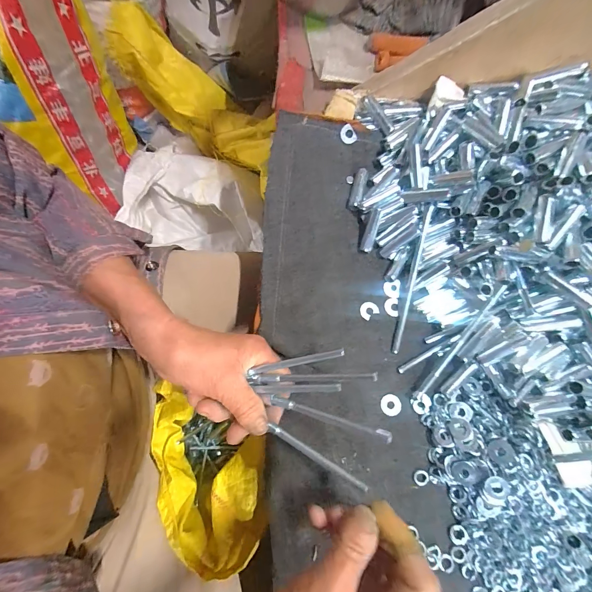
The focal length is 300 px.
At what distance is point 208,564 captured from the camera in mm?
327

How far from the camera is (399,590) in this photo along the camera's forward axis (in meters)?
0.174

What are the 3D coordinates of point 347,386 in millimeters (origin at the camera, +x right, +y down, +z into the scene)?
(50, 88, 289)

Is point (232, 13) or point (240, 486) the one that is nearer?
point (240, 486)

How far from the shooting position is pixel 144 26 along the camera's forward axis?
0.647 meters

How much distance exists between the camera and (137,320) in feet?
0.769

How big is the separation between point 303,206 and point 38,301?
23.3 cm

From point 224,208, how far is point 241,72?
1.442ft

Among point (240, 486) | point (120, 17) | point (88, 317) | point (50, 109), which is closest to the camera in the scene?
point (88, 317)

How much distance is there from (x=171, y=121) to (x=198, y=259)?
0.593 metres

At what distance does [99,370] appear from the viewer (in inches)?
9.54

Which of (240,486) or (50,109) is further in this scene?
(50,109)

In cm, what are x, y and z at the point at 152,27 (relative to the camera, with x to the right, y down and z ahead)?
(-31.4, -58.6, 64.8)

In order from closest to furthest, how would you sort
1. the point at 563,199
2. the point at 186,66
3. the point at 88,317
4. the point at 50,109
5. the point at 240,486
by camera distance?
the point at 88,317, the point at 563,199, the point at 240,486, the point at 50,109, the point at 186,66

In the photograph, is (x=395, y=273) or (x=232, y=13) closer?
(x=395, y=273)

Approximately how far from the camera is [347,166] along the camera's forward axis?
0.321 metres

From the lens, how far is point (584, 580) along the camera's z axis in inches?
9.94

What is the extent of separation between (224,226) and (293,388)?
0.599 metres

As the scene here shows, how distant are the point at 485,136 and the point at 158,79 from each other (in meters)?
0.692

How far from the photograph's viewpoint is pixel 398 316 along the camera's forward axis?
29.8 centimetres

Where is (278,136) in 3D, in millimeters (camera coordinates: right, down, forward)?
(-17, -163, 304)

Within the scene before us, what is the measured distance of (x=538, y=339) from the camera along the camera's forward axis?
26.3 cm

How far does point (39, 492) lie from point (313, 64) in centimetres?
47.5
